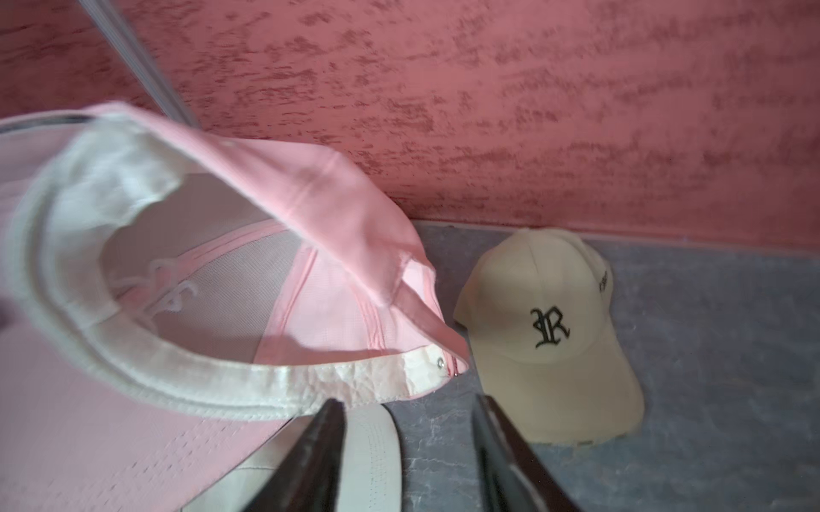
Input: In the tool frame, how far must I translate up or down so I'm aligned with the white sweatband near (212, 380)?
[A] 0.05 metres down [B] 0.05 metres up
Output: [A]
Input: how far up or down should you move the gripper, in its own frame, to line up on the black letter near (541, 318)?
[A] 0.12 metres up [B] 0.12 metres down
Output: [B]
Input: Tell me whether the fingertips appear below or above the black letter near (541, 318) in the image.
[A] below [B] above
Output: [A]
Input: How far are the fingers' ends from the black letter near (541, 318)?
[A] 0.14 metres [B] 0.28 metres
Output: [B]
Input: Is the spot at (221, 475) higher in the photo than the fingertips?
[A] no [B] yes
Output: [A]
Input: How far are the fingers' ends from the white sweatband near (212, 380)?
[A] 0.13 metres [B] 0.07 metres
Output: [A]
